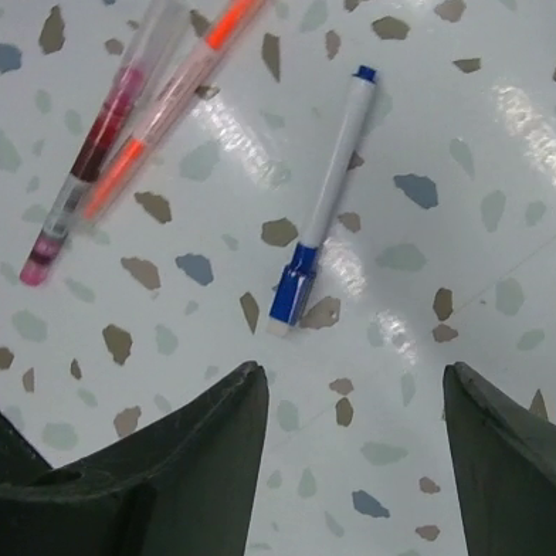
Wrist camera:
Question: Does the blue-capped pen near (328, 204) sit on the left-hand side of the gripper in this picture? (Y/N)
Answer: Y

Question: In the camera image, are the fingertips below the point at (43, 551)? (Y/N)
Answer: N

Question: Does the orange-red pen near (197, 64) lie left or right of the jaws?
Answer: left

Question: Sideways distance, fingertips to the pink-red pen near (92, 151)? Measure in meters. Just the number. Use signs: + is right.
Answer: -0.111

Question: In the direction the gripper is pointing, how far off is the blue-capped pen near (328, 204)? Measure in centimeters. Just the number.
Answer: 9.4

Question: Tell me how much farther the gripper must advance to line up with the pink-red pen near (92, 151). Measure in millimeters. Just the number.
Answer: 118

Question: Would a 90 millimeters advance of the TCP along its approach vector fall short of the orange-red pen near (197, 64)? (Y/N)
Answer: Y

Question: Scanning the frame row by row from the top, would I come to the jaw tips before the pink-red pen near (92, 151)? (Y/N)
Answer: N

